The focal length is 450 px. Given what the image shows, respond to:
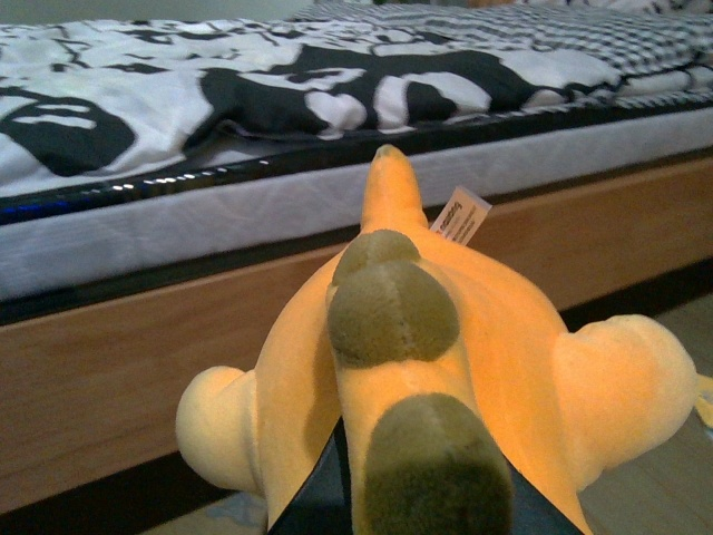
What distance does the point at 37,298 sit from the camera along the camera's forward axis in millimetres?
316

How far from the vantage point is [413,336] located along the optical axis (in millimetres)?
68

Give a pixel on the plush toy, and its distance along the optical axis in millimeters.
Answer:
[446, 369], 69 millimeters

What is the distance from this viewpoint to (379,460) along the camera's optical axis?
6.1 centimetres

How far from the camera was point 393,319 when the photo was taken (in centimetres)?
6.8

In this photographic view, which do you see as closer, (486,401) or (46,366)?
(486,401)

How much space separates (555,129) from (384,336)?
0.52 m

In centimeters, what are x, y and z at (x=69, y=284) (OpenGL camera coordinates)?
(-20.9, -0.9, -32.0)

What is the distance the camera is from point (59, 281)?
0.31 meters

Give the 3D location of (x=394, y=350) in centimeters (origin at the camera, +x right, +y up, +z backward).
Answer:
(0.6, -1.2, -6.8)

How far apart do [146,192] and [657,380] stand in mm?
311

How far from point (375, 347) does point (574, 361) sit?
0.10 metres

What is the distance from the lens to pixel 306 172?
363mm

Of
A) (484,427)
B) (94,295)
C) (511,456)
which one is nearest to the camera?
(484,427)

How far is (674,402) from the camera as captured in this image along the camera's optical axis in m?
0.14

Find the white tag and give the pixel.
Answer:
(459, 215)

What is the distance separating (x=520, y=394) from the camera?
12.0 cm

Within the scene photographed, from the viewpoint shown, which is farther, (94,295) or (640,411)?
(94,295)
